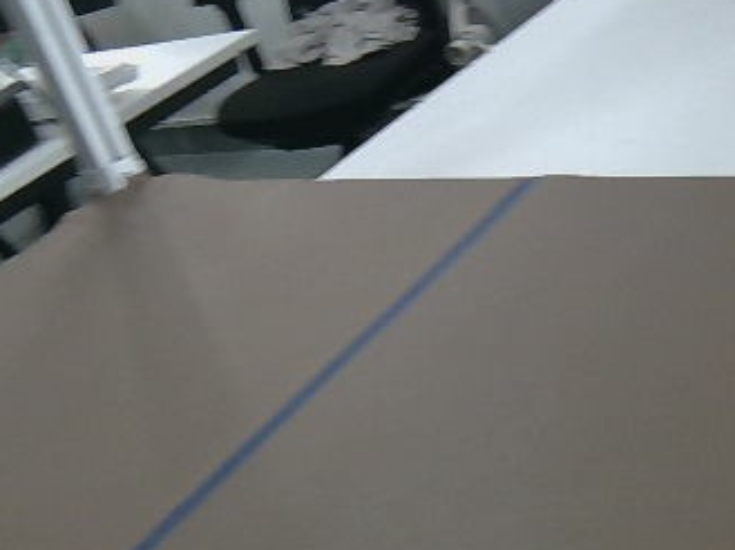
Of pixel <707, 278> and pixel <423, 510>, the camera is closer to pixel <423, 510>.
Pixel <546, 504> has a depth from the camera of 389 mm.
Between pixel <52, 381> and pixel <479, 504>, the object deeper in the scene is pixel <52, 381>.
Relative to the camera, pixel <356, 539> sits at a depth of 408 mm.
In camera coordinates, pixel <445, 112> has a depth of 937 mm.
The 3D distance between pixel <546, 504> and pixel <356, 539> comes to 77 mm.
